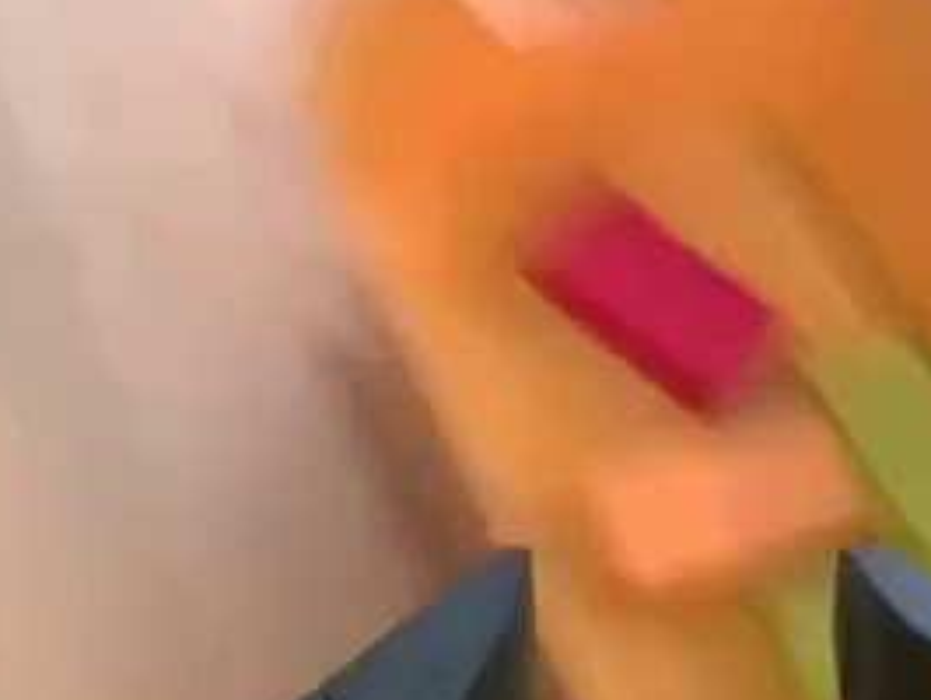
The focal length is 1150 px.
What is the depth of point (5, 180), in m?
0.272
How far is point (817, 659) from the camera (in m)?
0.243
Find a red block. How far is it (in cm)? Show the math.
Location: (614, 271)
Opposite edges: (562, 229), (756, 379)
Apparent size = sqrt((756 - 562)^2 + (379 - 229)^2) = 245 px
True size ≈ 5.7 cm
Depth = focal length * true size / apparent size = 1150 * 5.7 / 245 = 26.8 cm
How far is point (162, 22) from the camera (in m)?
0.303
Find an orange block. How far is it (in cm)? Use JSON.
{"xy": [722, 498], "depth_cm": 25.2}
